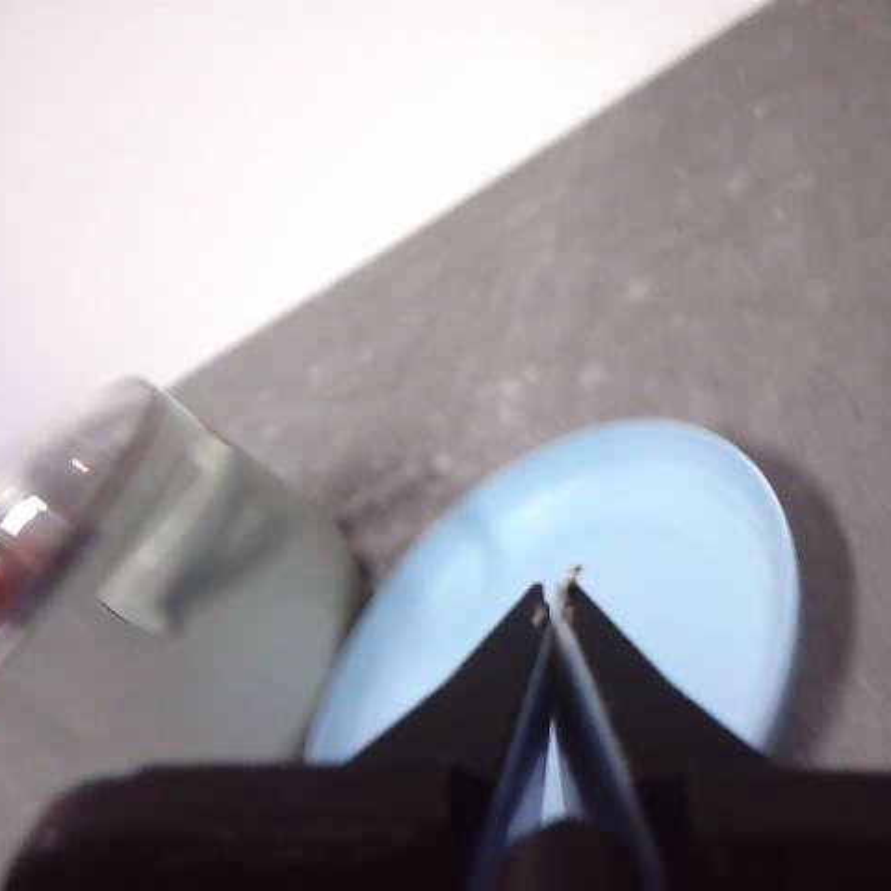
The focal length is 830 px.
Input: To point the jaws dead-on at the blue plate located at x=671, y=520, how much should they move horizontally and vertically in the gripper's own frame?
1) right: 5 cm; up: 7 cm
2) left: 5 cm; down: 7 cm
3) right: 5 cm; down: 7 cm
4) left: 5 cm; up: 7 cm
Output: 3)
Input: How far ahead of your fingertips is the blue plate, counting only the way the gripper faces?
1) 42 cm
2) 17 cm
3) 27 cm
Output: 2)
